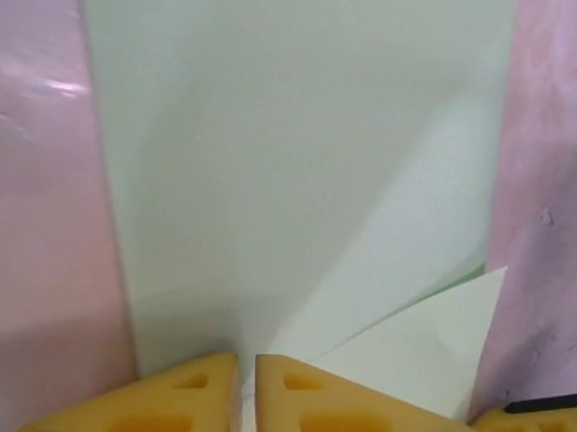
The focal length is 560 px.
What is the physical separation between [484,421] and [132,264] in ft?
0.454

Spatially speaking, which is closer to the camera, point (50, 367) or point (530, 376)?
point (50, 367)

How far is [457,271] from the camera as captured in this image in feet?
0.482

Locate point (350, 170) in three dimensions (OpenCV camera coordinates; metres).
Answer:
(0.011, -0.009, 0.106)

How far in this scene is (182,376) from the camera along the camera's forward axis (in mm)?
82

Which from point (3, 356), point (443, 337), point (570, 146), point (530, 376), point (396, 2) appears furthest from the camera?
point (530, 376)

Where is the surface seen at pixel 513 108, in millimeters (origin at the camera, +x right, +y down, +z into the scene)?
(58, -28, 146)

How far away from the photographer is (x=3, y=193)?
2.42 inches

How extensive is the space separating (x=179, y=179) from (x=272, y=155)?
0.018m

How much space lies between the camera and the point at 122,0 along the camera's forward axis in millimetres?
65

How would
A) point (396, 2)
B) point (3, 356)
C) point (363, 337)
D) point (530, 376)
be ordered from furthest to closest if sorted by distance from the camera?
point (530, 376) > point (363, 337) > point (396, 2) > point (3, 356)

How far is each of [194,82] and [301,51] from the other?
21 mm

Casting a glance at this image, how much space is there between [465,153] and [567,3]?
0.058 metres

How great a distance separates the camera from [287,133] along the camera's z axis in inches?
3.59

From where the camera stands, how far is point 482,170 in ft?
0.468

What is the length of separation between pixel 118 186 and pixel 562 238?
0.553ft

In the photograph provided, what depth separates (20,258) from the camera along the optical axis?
2.57 inches

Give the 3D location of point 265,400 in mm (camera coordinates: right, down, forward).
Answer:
(-3, 24, 76)

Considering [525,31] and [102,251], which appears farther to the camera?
[525,31]

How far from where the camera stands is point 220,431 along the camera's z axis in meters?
0.068

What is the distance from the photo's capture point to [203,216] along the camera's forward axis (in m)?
0.084

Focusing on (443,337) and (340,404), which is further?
(443,337)

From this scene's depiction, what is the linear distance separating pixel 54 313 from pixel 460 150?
97 millimetres
